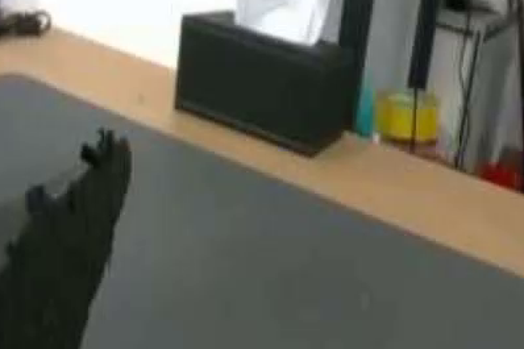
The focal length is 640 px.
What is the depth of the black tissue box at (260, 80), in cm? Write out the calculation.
True size ≈ 23.5 cm
Edge pixels: (179, 55), (351, 109)
Apparent size = √((351 - 179)² + (109 - 55)²) = 180 px
Distance from the camera = focal length · true size / apparent size = 640 · 23.5 / 180 = 83.6 cm
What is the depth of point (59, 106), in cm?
76.1
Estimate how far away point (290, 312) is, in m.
0.494
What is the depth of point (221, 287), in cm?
50.4
